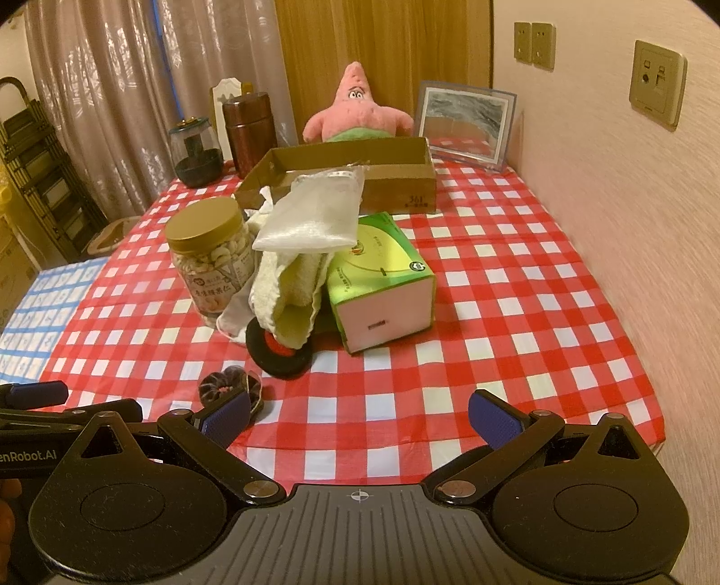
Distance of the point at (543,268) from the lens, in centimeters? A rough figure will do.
41 centimeters.
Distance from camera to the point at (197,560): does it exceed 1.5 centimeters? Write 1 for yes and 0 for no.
1
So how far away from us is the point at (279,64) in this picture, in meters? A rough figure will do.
1.24 meters.
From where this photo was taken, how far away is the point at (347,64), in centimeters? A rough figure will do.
63 centimeters.
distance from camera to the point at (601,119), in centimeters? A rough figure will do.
30 centimeters.
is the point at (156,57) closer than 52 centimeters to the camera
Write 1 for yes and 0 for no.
0
